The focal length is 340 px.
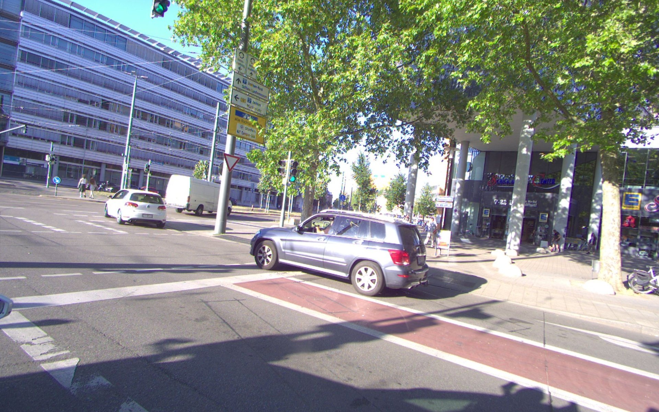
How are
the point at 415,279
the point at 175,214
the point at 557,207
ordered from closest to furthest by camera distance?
the point at 415,279, the point at 175,214, the point at 557,207

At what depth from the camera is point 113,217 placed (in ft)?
47.9

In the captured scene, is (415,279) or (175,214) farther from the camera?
(175,214)

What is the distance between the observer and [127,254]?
798 centimetres

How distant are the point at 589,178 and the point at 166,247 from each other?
139 ft

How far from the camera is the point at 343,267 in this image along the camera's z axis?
721 cm

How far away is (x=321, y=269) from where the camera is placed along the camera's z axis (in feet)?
24.4

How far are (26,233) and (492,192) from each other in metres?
35.6

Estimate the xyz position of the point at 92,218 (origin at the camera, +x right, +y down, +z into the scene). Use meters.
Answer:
(-10.36, 0.14, 14.73)

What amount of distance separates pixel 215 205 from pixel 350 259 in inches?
855

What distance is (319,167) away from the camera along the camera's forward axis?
51.4ft

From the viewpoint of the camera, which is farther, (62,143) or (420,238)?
(62,143)

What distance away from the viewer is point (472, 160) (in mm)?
40182

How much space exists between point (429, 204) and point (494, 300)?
45.8 metres

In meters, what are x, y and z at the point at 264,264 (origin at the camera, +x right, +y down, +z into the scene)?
(-1.62, 1.17, 8.30)

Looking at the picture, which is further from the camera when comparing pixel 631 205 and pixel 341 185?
pixel 341 185

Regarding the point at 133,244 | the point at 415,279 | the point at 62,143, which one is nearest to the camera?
the point at 415,279

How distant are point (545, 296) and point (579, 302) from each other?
0.75 meters

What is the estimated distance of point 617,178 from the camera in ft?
37.1

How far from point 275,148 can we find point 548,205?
1029 inches

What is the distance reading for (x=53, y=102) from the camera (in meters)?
48.6

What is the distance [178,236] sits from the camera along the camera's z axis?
12.7 metres

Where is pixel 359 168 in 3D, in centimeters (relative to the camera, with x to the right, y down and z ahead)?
(327, -509, 3854)
